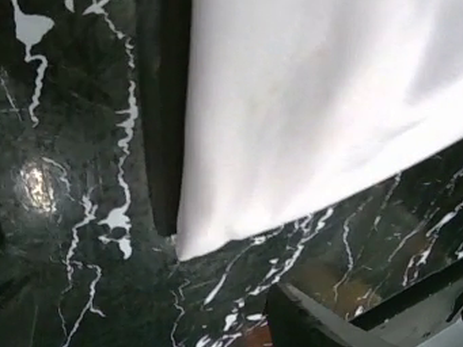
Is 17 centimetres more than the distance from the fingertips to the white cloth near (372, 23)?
yes
